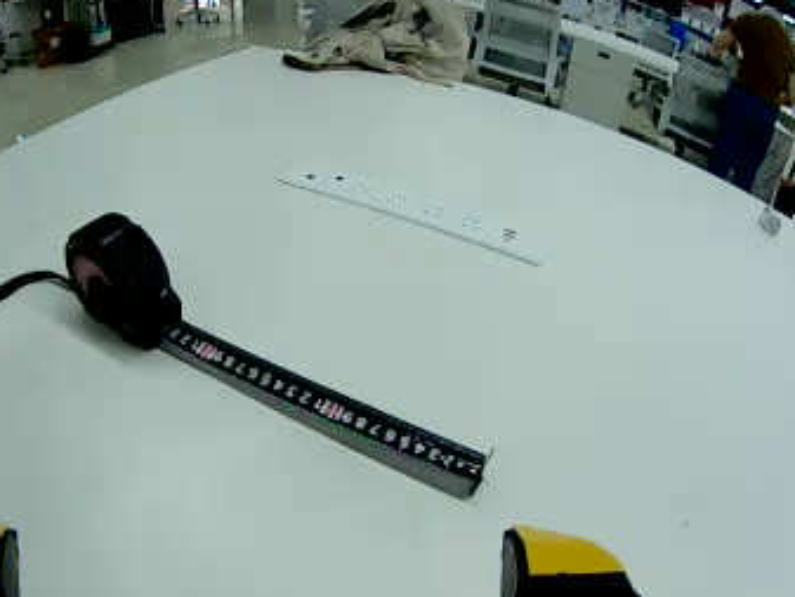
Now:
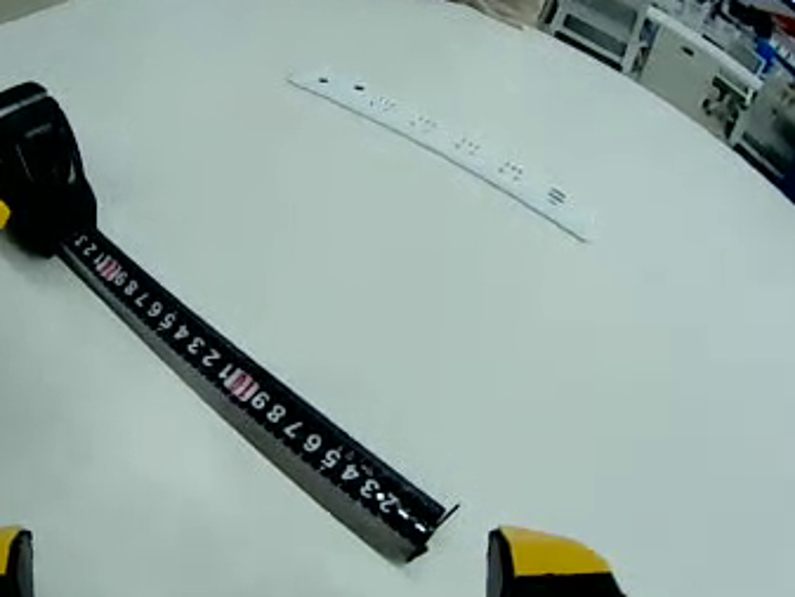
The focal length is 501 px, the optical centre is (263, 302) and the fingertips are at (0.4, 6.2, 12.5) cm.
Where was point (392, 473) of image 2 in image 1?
[447, 441]
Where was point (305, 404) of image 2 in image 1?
[380, 412]
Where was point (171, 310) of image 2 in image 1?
[266, 371]
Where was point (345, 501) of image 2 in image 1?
[421, 464]
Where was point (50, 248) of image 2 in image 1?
[153, 343]
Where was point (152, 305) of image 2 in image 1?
[250, 371]
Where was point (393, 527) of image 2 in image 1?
[454, 473]
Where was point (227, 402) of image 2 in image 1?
[326, 423]
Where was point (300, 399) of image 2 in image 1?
[376, 410]
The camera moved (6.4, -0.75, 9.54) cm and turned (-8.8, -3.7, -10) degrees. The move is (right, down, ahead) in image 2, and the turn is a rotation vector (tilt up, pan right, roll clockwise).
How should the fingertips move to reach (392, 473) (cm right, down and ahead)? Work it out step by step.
Same point in image 1: (447, 441)
Lens distortion: too large to triangulate
Depth ~ 18.7 cm
Right of the camera ~ 5.2 cm
Down from the camera ~ 6.8 cm
Offset = (right, down, depth) - fingertips = (5.2, 6.8, 18.7) - (0.4, 6.2, 12.5) = (4.8, 0.6, 6.2) cm
If I closed now, would that point be between the fingertips? no
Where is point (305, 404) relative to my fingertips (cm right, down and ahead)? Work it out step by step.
Same point in image 1: (380, 412)
Lens distortion: small
With the camera's turn undone = (380, 412) rotated by (8.8, 3.7, 10) degrees = (397, 356)
Shift in x = 397 - 305 = 92 px
Pixels from centre = 397 - 263 = 134 px
Depth = (focal length * move right - pixels from centre * move ahead) / shift = (501 * 6.4 - 134 * 9.54) / 92 = (3206.4 - 1278.36) / 92 = 1928.04 / 92 = 21.0 cm
Right of the camera = (x - centre x) * depth / focal length = (305 - 263) * 21.0 / 501 = 1.8 cm
Down from the camera = (y - centre y) * depth / focal length = (404 - 302) * 21.0 / 501 = 4.3 cm
Offset = (right, down, depth) - fingertips = (1.8, 4.3, 21.0) - (0.4, 6.2, 12.5) = (1.4, -1.9, 8.5) cm
If I closed now, would that point be between the fingertips? no
